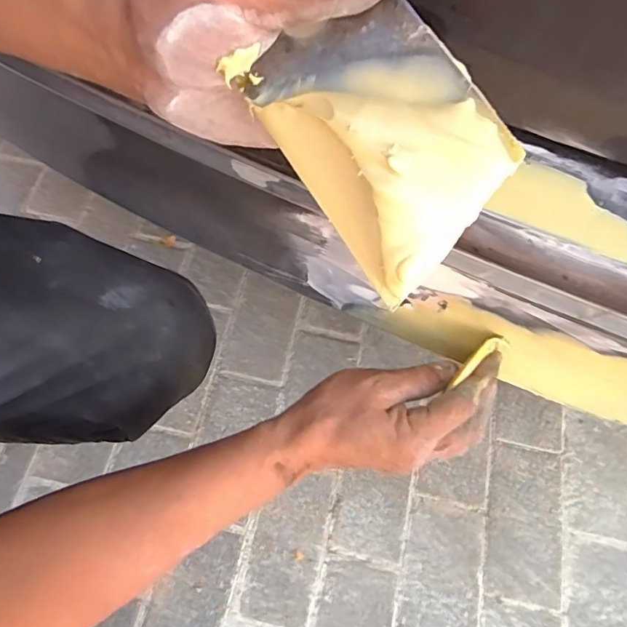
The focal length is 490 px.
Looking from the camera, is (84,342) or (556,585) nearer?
(84,342)

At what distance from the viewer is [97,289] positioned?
1.360 ft

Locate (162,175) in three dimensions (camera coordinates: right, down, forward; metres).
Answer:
(-0.118, -0.106, 0.386)

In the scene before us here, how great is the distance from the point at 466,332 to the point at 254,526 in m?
0.40

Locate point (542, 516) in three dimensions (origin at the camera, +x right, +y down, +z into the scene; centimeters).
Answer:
(29.9, 26.6, 64.2)

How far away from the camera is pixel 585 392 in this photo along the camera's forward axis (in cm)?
38.4

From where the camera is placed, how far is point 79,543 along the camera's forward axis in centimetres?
29.4

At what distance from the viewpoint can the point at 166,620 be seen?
55.9 centimetres

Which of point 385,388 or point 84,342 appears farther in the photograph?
point 84,342

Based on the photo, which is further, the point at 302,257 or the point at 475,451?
the point at 475,451

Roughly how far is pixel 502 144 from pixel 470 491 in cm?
57.5

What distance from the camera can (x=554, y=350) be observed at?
353mm

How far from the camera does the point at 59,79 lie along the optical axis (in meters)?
0.34

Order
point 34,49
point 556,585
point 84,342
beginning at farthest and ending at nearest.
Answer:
point 556,585, point 84,342, point 34,49

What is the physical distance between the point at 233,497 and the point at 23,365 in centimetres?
19.0

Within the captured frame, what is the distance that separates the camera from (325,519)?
62.6 centimetres

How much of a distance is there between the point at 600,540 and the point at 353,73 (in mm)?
680

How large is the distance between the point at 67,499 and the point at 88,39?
0.28 m

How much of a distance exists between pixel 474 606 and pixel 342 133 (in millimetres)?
606

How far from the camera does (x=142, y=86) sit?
0.26 metres

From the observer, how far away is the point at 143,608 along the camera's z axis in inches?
22.24

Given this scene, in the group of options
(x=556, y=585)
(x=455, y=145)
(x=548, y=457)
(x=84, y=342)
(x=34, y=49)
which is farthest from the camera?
(x=548, y=457)

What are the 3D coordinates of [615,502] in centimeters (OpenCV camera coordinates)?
(40.1, 25.2, 65.8)
